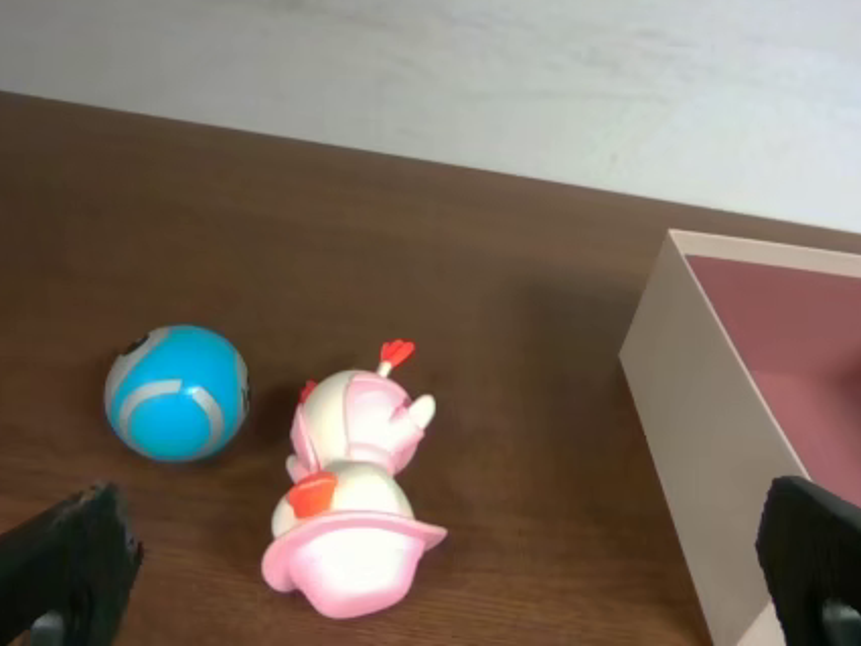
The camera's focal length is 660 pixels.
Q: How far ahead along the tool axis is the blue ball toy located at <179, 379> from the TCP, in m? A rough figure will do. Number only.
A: 0.15
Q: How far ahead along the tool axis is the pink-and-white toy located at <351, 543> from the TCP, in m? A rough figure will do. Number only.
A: 0.09
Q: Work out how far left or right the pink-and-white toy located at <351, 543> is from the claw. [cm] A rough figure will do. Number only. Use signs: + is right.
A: -4
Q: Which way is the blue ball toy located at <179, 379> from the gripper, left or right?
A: left
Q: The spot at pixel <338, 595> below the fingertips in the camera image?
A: yes
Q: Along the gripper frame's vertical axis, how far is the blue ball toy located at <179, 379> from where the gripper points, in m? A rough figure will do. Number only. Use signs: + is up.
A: -0.08
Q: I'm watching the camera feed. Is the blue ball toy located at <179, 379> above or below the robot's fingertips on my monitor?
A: above
